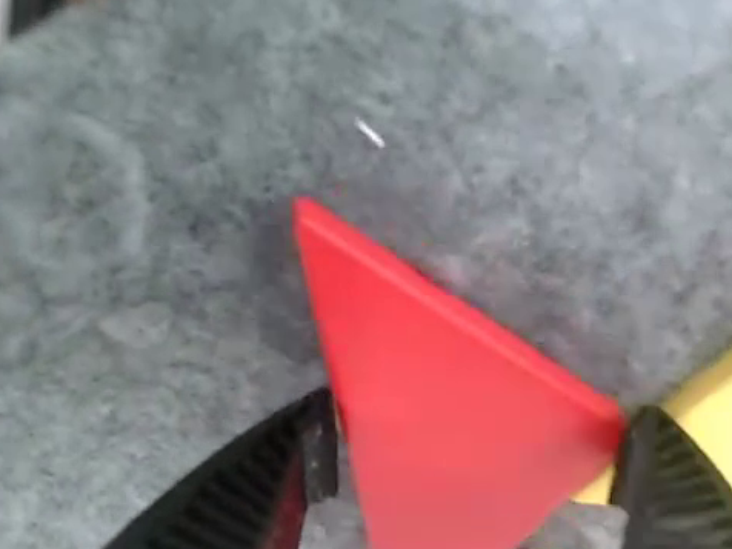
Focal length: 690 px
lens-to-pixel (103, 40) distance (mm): 98
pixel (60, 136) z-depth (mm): 104
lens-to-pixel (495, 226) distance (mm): 108
